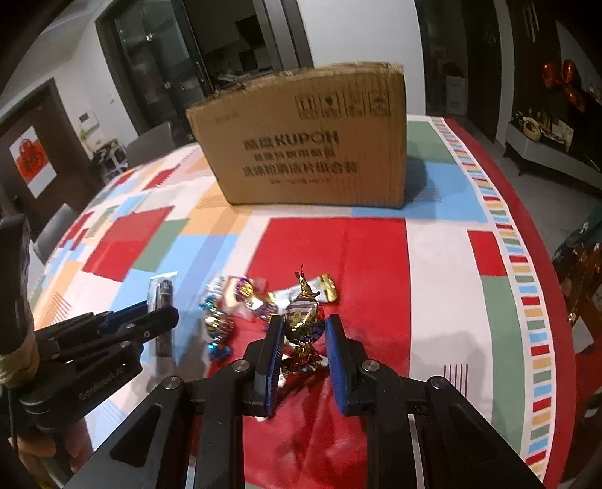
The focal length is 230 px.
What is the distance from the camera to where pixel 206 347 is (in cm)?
18.5

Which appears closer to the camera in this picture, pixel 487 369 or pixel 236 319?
pixel 487 369

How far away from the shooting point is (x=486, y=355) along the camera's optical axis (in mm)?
126

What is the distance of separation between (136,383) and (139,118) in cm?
216.1

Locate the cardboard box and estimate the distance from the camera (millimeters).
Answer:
[309,139], 203 millimeters

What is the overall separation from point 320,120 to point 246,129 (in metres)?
0.08

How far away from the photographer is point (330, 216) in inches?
10.15

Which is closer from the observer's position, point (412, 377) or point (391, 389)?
point (391, 389)

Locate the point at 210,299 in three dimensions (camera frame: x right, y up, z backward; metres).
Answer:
(-0.086, -0.037, -0.200)

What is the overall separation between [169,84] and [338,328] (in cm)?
198.3

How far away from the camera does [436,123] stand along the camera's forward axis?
399 mm

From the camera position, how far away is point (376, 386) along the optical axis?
0.07m

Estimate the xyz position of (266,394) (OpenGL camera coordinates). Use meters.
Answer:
(-0.012, -0.044, -0.065)

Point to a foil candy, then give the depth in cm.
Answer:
(303, 320), 11.7 cm

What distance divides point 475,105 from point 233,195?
129.87 inches

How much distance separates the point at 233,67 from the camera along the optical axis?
2.66m

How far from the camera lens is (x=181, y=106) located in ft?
4.31

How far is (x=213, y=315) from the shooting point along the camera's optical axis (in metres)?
0.19
